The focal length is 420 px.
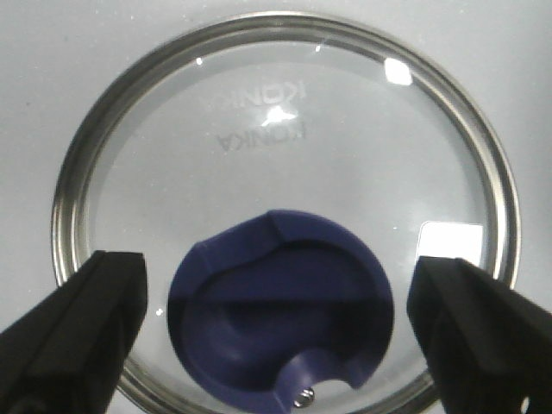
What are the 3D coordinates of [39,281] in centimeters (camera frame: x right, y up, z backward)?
(-9.4, -3.6, -16.9)

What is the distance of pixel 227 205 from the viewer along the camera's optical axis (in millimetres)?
163

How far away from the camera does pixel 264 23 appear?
0.470 ft

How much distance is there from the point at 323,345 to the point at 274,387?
1.7 cm

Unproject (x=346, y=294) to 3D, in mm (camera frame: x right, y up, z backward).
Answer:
(18, -27, -109)

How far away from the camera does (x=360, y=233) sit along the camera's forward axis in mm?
166

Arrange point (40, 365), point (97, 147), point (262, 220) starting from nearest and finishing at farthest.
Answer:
point (40, 365) → point (262, 220) → point (97, 147)

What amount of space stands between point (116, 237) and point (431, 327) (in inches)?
4.75

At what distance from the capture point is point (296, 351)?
0.366 ft

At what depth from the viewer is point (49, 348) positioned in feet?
0.249

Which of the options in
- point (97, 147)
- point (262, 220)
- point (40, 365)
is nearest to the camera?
point (40, 365)

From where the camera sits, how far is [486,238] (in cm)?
16.2

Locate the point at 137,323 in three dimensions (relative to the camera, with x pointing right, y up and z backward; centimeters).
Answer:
(-3.2, -3.1, -10.0)

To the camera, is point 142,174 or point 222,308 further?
point 142,174

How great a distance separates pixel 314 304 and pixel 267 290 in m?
0.013

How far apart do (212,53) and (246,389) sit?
10.8 centimetres

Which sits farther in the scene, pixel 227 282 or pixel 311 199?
pixel 311 199

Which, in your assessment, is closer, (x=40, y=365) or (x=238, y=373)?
(x=40, y=365)

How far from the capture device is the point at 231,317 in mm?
111

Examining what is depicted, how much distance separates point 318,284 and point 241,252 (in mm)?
21

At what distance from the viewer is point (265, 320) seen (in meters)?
0.111

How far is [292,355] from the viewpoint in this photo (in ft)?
0.367

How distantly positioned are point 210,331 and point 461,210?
0.104 meters
